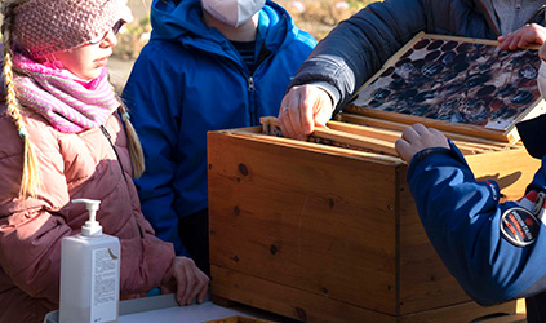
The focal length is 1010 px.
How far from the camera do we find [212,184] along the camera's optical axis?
254 cm

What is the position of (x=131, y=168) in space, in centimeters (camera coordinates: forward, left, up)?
(277, 39, -2)

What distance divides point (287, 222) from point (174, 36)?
0.90m

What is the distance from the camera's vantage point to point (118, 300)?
7.66 ft

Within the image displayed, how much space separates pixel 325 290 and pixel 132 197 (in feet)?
2.24

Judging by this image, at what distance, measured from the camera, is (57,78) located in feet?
8.30

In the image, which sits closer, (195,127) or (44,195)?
(44,195)

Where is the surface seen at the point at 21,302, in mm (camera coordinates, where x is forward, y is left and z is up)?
(2625, 642, -360)

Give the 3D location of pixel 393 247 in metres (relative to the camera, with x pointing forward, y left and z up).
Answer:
(2.14, -0.25, -0.18)

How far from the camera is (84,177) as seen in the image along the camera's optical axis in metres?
2.57

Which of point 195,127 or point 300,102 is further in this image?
point 195,127

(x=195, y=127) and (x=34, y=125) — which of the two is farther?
(x=195, y=127)

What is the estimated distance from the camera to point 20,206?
2.41m

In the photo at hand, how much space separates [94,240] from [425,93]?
93 cm

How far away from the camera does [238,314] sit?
2.50 meters

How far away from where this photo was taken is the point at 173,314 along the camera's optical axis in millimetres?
2548

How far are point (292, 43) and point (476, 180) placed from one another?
1.22 meters

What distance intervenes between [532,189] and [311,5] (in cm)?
1047

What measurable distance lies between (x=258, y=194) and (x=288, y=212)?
0.33ft

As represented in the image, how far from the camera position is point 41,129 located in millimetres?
2491

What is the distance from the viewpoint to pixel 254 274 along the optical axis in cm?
249
